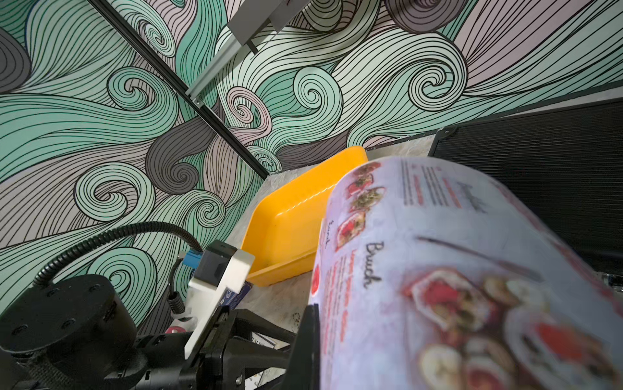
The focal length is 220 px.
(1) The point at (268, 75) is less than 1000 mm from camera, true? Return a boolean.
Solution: True
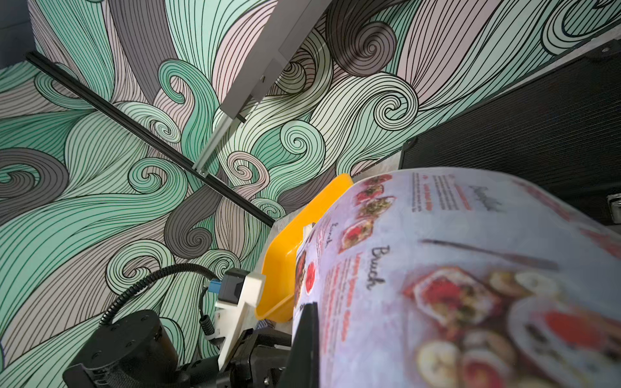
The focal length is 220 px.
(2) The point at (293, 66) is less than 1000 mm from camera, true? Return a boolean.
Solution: True
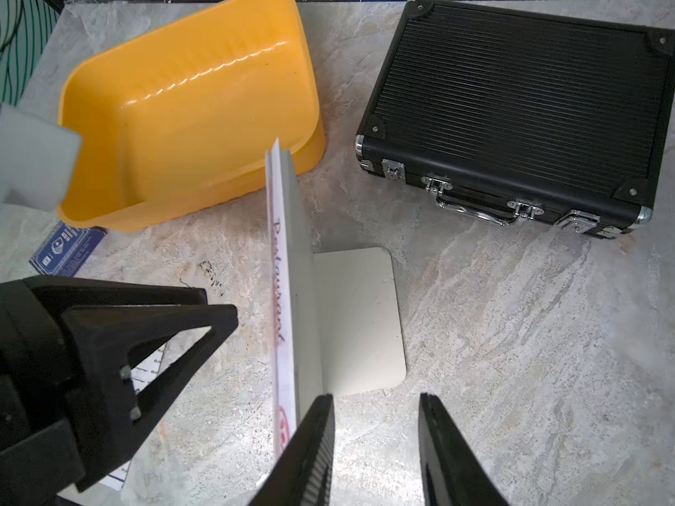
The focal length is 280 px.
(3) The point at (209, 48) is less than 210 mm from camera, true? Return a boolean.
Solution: False
